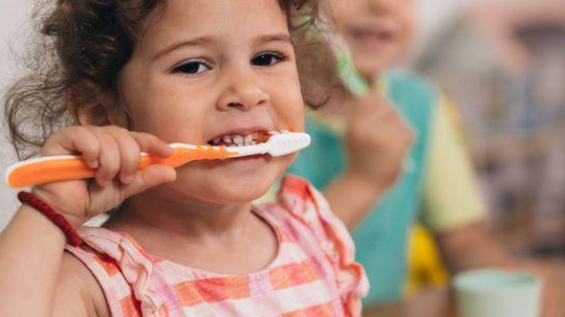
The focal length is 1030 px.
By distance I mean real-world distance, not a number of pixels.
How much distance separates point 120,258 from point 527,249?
2254 mm

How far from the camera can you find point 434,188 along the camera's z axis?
1.48 metres

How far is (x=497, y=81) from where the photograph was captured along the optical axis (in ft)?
8.44

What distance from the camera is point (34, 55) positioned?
2.47 ft

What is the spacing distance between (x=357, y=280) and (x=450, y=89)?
1728 millimetres

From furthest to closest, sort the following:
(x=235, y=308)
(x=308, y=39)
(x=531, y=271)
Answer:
(x=531, y=271) → (x=308, y=39) → (x=235, y=308)

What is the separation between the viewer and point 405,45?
1407mm

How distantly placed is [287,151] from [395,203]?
72 cm

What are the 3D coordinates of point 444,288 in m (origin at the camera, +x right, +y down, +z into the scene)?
(0.21, 0.17, 1.30)

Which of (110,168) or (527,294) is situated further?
(527,294)

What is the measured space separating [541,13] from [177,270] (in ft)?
7.30

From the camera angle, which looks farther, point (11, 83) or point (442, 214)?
point (442, 214)

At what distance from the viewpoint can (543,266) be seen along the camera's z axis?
1396 millimetres

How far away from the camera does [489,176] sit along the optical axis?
8.73 feet

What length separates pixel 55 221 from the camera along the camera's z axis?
0.62 m

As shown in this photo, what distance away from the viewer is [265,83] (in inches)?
28.4

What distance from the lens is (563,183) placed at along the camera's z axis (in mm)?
2855

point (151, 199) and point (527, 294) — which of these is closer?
point (151, 199)

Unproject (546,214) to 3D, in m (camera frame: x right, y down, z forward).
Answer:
(0.73, 0.16, 2.82)

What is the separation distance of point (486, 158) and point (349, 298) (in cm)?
188

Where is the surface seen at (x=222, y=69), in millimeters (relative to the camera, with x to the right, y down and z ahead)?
(-41, -61, 711)

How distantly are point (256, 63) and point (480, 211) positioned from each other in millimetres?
823

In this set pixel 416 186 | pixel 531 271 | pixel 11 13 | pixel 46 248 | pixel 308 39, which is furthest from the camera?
pixel 11 13
